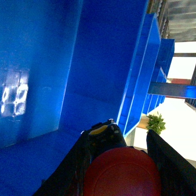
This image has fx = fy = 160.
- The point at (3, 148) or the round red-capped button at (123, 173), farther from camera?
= point at (3, 148)
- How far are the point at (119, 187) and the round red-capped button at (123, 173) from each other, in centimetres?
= 0.6
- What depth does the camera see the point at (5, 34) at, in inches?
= 10.6
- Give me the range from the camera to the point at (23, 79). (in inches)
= 12.5
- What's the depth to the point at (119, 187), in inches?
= 2.8
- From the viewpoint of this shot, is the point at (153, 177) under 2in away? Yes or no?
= no
